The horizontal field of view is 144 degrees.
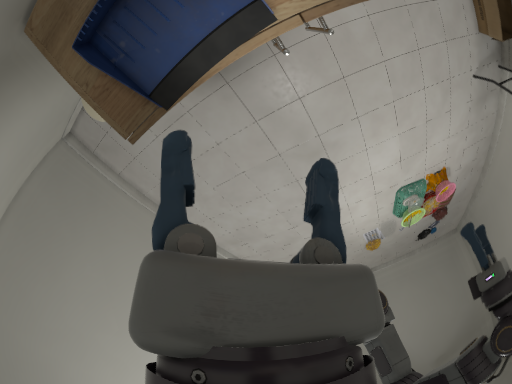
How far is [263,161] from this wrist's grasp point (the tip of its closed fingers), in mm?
1318

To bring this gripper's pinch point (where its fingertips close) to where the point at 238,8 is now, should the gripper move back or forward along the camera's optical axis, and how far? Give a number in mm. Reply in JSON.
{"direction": "forward", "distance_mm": 83}

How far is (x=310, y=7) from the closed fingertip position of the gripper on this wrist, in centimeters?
27.5

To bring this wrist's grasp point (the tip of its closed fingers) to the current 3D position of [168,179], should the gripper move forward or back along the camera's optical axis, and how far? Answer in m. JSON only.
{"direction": "back", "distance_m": 0.038}

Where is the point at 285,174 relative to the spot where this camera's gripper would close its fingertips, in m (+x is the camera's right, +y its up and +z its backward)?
(0.224, 0.111, -1.398)

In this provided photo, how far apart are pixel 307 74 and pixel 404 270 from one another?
3769mm

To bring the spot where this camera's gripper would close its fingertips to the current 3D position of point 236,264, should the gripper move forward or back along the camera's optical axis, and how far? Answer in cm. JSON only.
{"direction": "back", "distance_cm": 7.2}

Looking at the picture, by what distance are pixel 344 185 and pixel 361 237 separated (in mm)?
1121

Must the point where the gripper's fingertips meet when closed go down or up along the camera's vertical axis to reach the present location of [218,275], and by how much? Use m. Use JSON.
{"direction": "down", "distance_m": 0.041}

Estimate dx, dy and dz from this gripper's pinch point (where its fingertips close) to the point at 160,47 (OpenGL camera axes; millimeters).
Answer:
(-147, 204, -114)

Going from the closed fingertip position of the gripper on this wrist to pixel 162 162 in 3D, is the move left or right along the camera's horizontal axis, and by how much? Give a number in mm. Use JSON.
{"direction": "left", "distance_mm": 43}

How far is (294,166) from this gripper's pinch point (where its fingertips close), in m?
1.382

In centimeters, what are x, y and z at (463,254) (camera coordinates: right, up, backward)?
(385.2, -116.0, -222.2)

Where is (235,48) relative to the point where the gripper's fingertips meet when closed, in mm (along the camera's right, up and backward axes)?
(-29, 196, -133)

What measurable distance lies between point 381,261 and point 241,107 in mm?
3580

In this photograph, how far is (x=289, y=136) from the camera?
50.28 inches

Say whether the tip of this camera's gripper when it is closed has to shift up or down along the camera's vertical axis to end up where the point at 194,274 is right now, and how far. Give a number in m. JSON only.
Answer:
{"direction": "down", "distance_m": 0.040}

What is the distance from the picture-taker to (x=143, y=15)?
0.625ft

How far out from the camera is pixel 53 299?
24.94 inches

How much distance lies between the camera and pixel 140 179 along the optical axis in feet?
4.912
